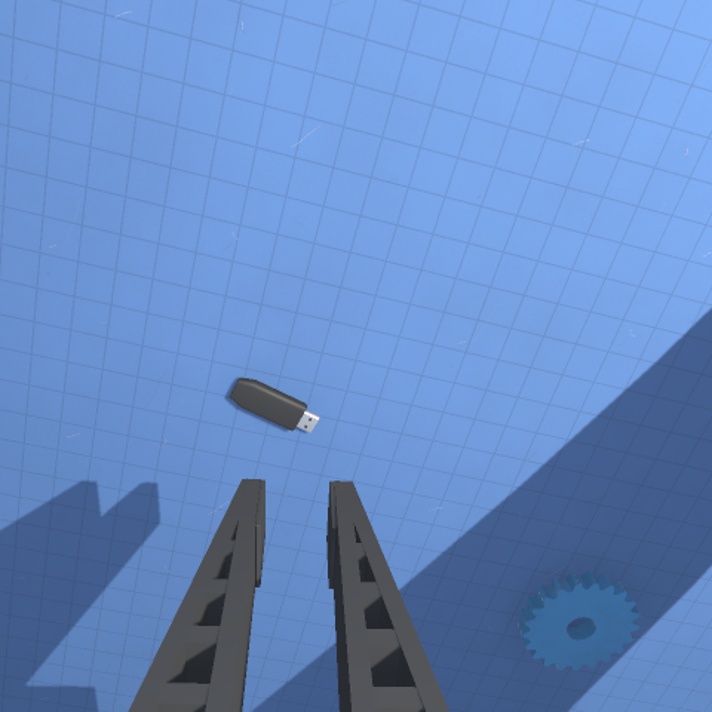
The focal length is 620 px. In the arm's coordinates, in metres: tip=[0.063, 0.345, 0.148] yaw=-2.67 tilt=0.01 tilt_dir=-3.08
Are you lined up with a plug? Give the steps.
Plug: at (273, 405)
Going straight down, the gripper lands at: (298, 351)
Error right in the picture ≈ -0.010 m
Error up in the picture ≈ -0.021 m
Picture right, in the arm's axes = (cos(yaw), sin(yaw)) = (cos(-2.67), sin(-2.67)) = (-0.891, -0.454)
Picture up, in the arm's axes = (-sin(yaw), cos(yaw)) = (0.454, -0.891)
Move = error right × picture right + error up × picture up = -0.010 × (-0.891, -0.454) + (-0.021) × (0.454, -0.891) = (-0.001, 0.023) m
Goal = tip + move = (0.063, 0.345) + (-0.001, 0.023) = (0.062, 0.368) m
Length of the move = √((-0.001)² + 0.023²) = 0.023 m
Lined up (within 0.02 m)? 0.023 ≥ 0.02, so no
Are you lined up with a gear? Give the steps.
Gear: at (571, 604)
Going straight down, the gripper lands at: (298, 351)
Error right in the picture ≈ 0.128 m
Error up in the picture ≈ -0.118 m
Picture right, in the arm's axes = (cos(yaw), sin(yaw)) = (cos(-2.67), sin(-2.67)) = (-0.891, -0.454)
Picture up, in the arm's axes = (-sin(yaw), cos(yaw)) = (0.454, -0.891)
Move = error right × picture right + error up × picture up = 0.128 × (-0.891, -0.454) + (-0.118) × (0.454, -0.891) = (-0.168, 0.047) m
Goal = tip + move = (0.063, 0.345) + (-0.168, 0.047) = (-0.105, 0.392) m
Length of the move = √((-0.168)² + 0.047²) = 0.174 m
Lined up (within 0.02 m)? 0.174 ≥ 0.02, so no
